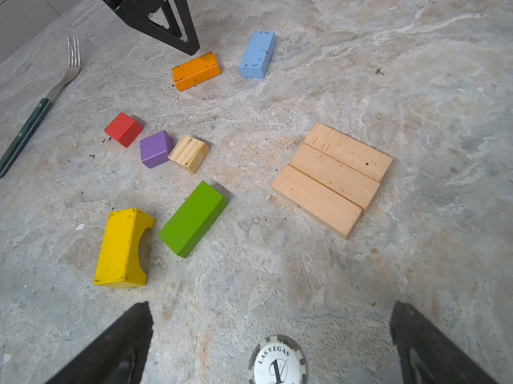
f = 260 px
- Suppose the red cube at (124, 129) is slid to the right in the camera's view while the gripper stays still. Relative to the gripper, is the red cube at (124, 129) moving away from it or toward it?
- toward it
- If a printed copy of the photo were rotated by 180 degrees once, where would the yellow block at (118, 267) be, left or right?
- right
- Which is safer from a crop that removes the bottom part of the photo, the yellow block at (118, 267) or the red cube at (124, 129)?
- the red cube
